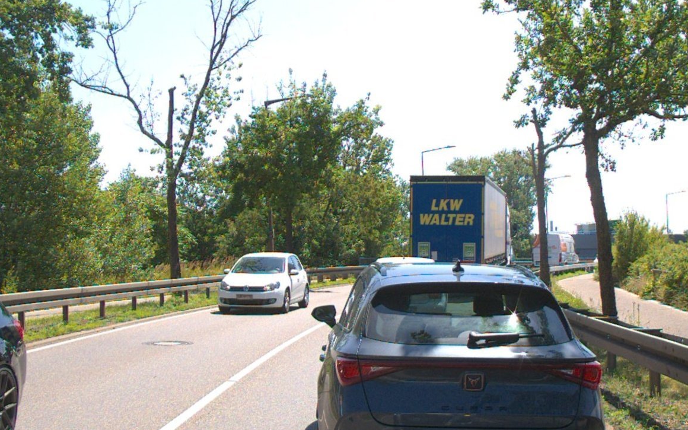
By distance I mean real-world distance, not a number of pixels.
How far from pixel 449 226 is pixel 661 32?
62.5 feet

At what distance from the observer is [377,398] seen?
507cm

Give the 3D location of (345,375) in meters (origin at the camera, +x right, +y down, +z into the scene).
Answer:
(0.01, 0.84, 5.26)

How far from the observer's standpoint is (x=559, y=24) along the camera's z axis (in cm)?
1438

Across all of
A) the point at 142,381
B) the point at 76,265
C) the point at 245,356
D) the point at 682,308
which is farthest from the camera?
the point at 76,265

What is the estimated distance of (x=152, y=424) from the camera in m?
8.51

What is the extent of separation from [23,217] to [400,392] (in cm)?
2552

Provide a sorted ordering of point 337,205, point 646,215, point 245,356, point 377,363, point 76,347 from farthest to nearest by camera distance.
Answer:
point 337,205 > point 646,215 > point 76,347 > point 245,356 > point 377,363

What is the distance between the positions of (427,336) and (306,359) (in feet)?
29.7

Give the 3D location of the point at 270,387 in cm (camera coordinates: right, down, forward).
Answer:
(-84, 188, 1090)

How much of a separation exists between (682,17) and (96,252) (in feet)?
76.8

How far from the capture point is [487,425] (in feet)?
16.2

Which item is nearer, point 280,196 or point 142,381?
point 142,381

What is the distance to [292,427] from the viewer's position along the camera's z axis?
27.5 feet

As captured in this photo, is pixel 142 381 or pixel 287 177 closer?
pixel 142 381

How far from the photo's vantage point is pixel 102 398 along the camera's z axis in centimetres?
987

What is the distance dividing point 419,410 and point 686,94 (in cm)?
1062

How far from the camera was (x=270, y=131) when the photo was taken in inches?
1512

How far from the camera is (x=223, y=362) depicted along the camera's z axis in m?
13.3

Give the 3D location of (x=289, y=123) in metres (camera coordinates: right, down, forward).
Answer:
(-2.33, -3.69, 40.61)

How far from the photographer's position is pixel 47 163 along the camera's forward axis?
2940 centimetres

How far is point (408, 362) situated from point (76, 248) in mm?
26996

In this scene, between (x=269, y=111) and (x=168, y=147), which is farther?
(x=269, y=111)
